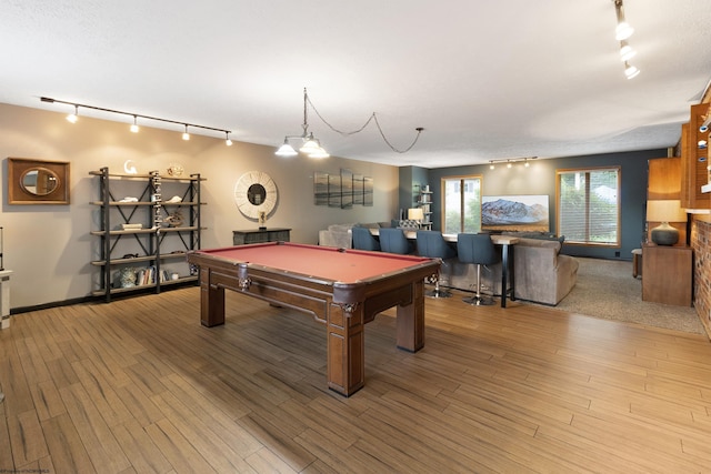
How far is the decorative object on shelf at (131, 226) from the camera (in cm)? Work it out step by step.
Endpoints: (120, 227), (143, 226)
Real size ≈ 32.5 cm
Size in the image = √((143 - 120)² + (227 - 226)²) = 23 px
Focal length ≈ 360 px
Distance = focal length · real size / size in the image = 360 · 32.5 / 23 = 508.7 cm
